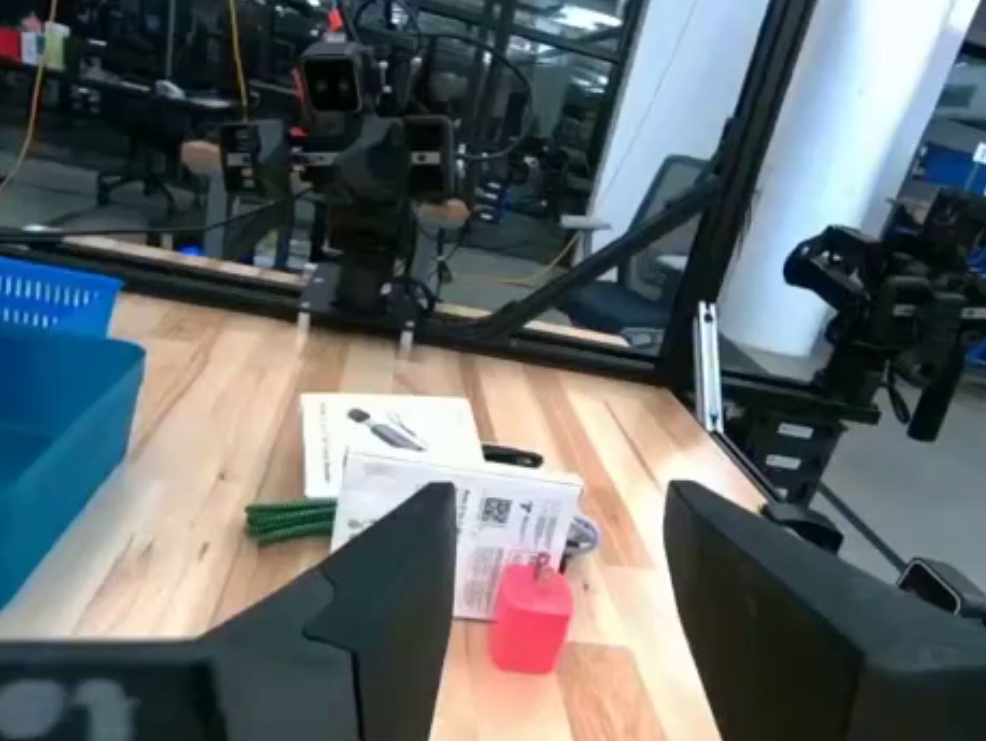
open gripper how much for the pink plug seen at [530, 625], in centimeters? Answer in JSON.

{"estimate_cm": 3.6}

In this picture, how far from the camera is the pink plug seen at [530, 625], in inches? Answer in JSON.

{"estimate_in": 12.6}

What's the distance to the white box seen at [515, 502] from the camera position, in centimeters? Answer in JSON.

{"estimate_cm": 33.1}

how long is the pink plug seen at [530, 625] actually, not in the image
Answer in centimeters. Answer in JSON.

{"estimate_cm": 5.4}

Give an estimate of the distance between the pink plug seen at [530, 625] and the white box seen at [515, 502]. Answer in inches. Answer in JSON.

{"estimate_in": 2.2}

